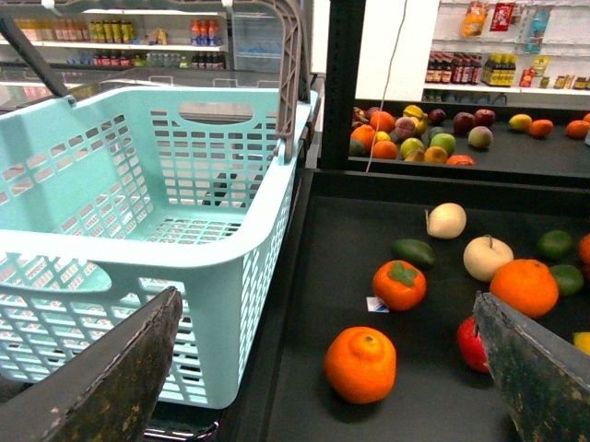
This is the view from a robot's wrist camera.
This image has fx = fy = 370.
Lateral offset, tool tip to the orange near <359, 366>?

7.1 centimetres right

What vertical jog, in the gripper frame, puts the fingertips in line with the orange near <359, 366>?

30.1 centimetres down

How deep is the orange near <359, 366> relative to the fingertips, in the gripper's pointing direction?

approximately 22.2 centimetres

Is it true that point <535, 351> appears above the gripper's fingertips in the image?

no

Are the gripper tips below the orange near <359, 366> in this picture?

no

